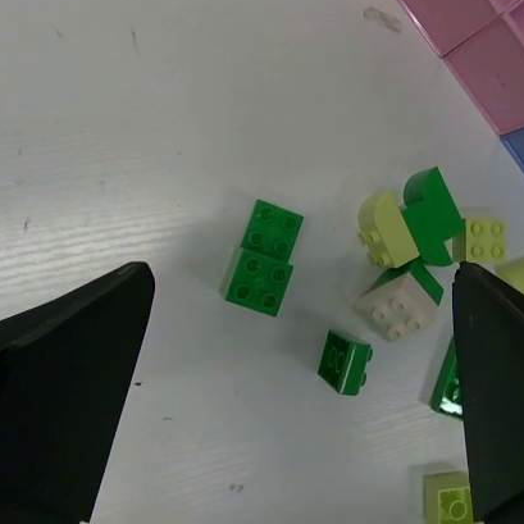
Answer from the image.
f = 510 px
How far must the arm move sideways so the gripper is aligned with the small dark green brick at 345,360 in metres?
0.030 right
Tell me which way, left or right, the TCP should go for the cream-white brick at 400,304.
right
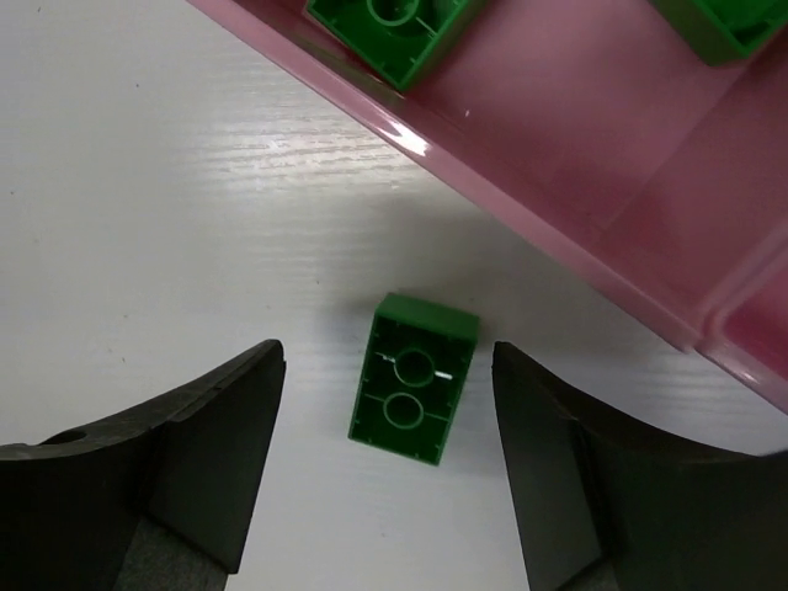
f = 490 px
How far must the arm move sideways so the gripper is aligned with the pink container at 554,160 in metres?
0.049 right
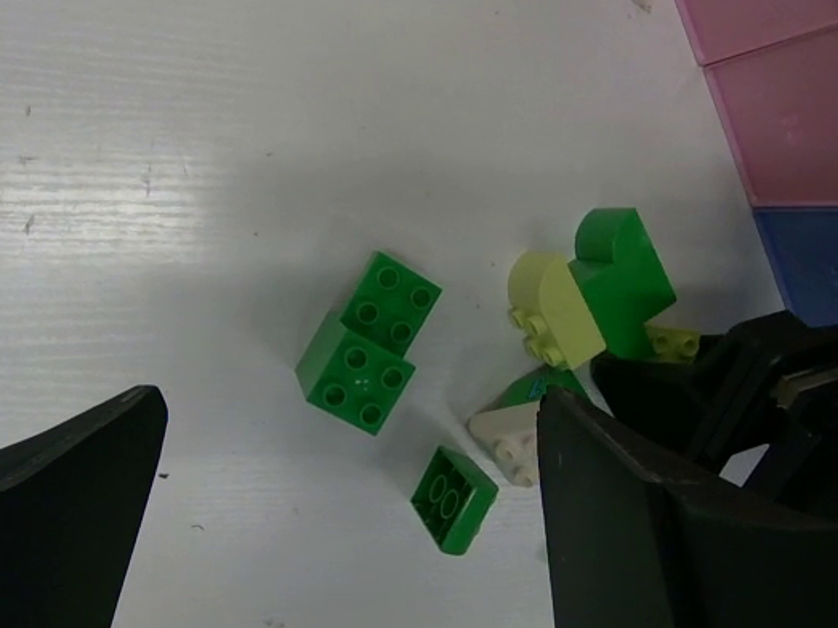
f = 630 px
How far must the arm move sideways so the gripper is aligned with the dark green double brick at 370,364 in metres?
0.012 right
